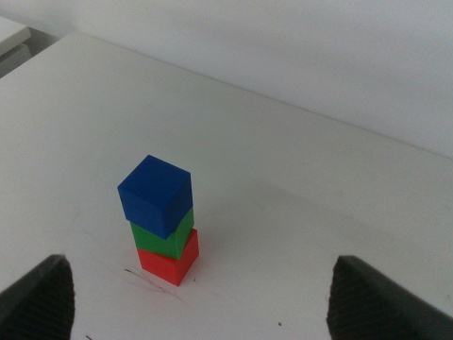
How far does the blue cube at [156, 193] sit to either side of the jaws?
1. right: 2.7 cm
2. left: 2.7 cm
2. left: 2.7 cm

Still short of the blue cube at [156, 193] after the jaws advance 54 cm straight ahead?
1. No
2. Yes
1. No

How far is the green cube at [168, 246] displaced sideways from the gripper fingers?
Left: 1.8 cm.

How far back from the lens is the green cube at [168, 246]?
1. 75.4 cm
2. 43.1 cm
2. 43.1 cm

